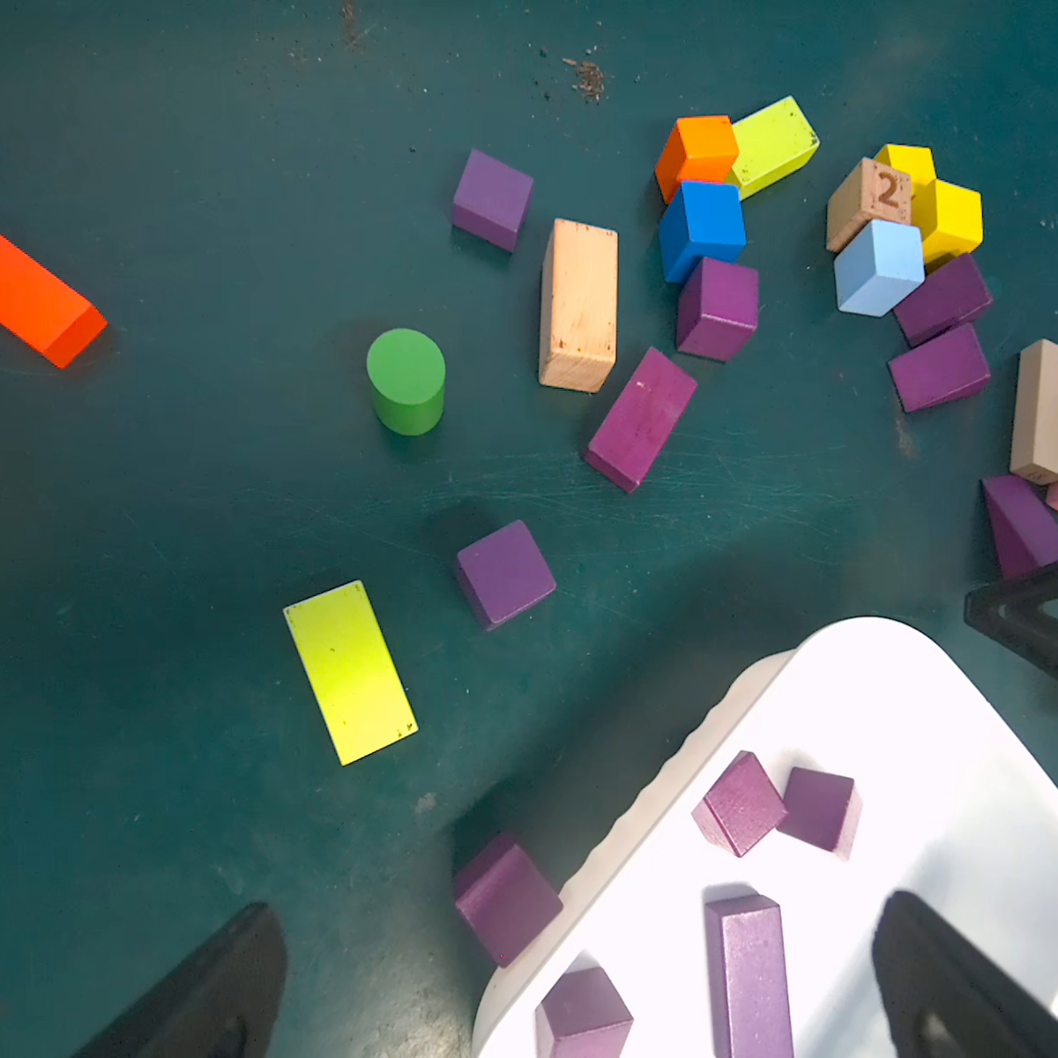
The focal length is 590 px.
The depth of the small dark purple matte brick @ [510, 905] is 8.4 inches.
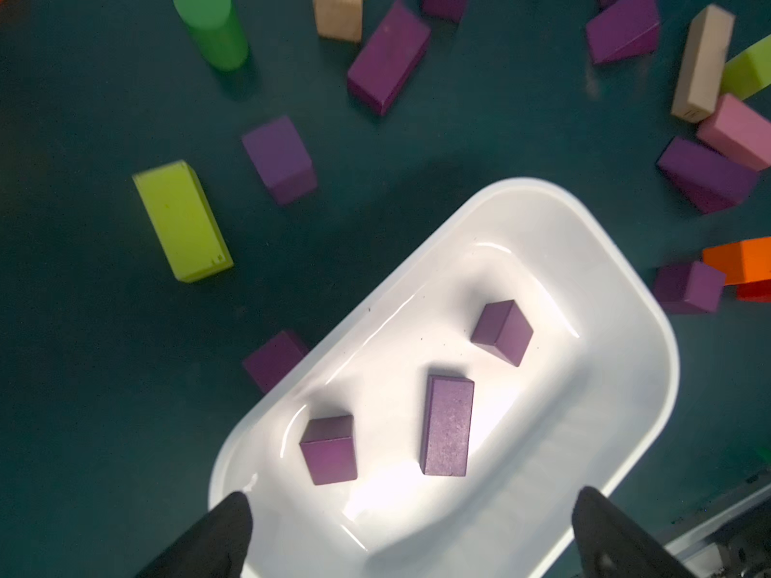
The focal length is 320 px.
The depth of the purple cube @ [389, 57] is 8.3 inches.
